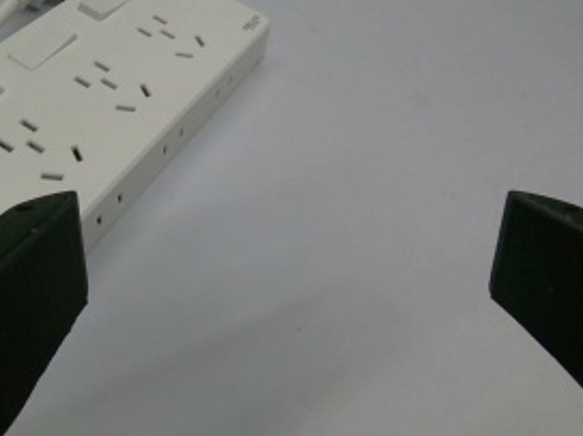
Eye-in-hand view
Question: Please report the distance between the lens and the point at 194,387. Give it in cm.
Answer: 16.9

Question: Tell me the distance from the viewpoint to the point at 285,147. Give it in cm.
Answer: 23.5

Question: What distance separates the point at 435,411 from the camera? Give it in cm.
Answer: 18.9

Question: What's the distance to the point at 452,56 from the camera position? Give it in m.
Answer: 0.308

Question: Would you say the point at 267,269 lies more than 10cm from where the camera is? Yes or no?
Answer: yes

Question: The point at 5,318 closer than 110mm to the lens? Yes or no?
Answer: yes

